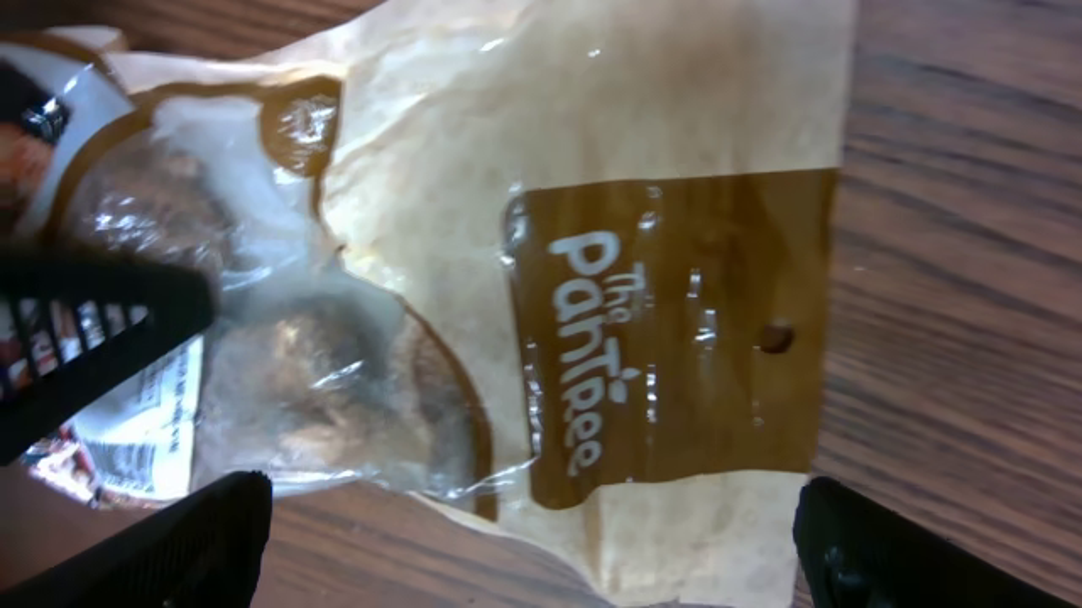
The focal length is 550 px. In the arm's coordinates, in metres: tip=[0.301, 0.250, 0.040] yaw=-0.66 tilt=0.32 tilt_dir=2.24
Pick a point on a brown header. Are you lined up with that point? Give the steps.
Brown header: pixel (670, 271)
Where the gripper would land: (586, 395)
Offset right in the picture ~ 0.016 m
Offset up in the picture ~ 0.031 m
Picture right, in the arm's axes = (cos(yaw), sin(yaw)) = (cos(-0.66), sin(-0.66)) = (0.790, -0.613)
Picture up, in the arm's axes = (-sin(yaw), cos(yaw)) = (0.613, 0.790)
Move = offset right * picture right + offset up * picture up = 0.016 * (0.790, -0.613) + 0.031 * (0.613, 0.790) = (0.032, 0.015) m
Target = tip + move = (0.301, 0.250) + (0.032, 0.015) = (0.333, 0.265) m
Distance to move = sqrt(0.032**2 + 0.015**2) = 0.035 m
Lined up (within 0.02 m)? 0.035 >= 0.02, so no
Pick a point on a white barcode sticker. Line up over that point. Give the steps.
White barcode sticker: pixel (137, 424)
Where the gripper would land: (586, 395)
Offset right in the picture ~ -0.126 m
Offset up in the picture ~ -0.022 m
Picture right, in the arm's axes = (cos(yaw), sin(yaw)) = (cos(-0.66), sin(-0.66)) = (0.790, -0.613)
Picture up, in the arm's axes = (-sin(yaw), cos(yaw)) = (0.613, 0.790)
Move = offset right * picture right + offset up * picture up = -0.126 * (0.790, -0.613) + (-0.022) * (0.613, 0.790) = (-0.113, 0.060) m
Target = tip + move = (0.301, 0.250) + (-0.113, 0.060) = (0.188, 0.310) m
Distance to move = sqrt((-0.113)**2 + 0.060**2) = 0.128 m
Already lined up (within 0.02 m)? 0.128 >= 0.02, so no
